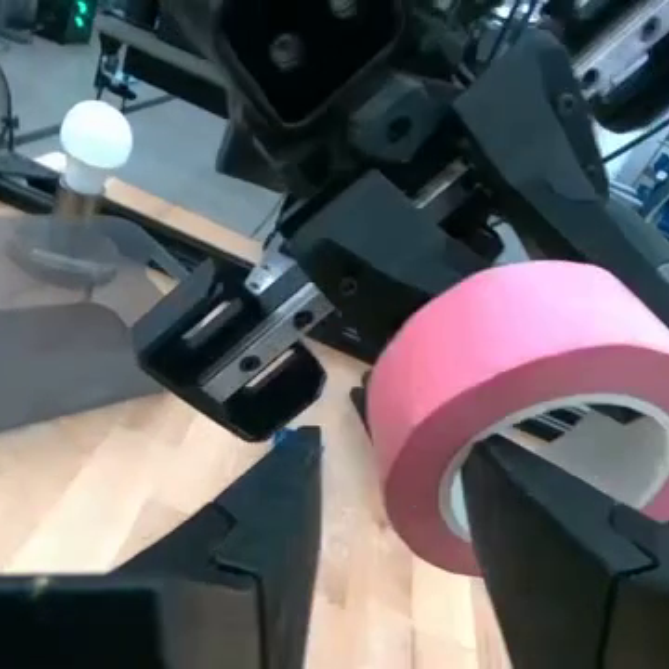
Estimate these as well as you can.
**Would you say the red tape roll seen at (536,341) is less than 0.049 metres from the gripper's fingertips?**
Yes

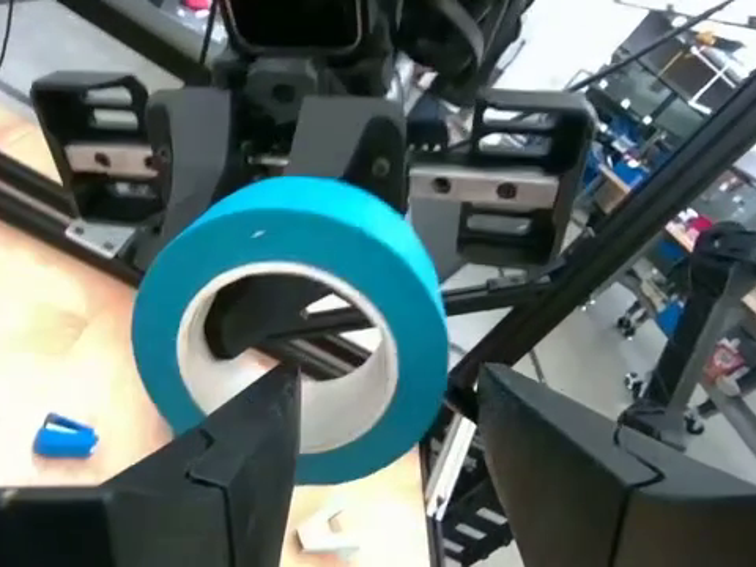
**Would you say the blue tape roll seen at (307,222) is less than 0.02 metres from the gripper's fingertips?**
No

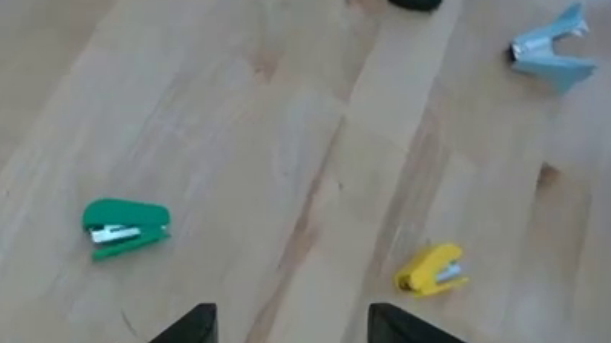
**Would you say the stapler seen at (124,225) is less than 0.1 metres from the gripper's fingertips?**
No

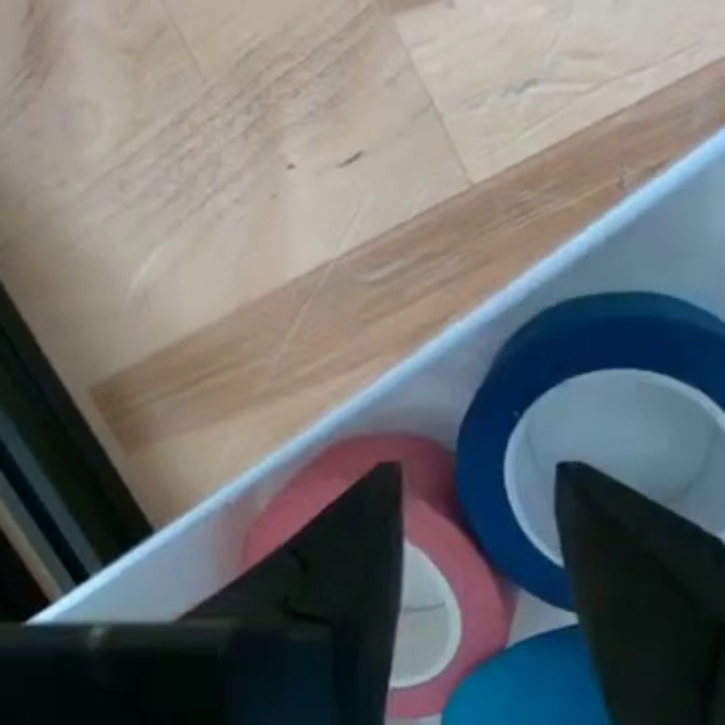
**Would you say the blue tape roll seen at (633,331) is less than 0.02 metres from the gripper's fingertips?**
No

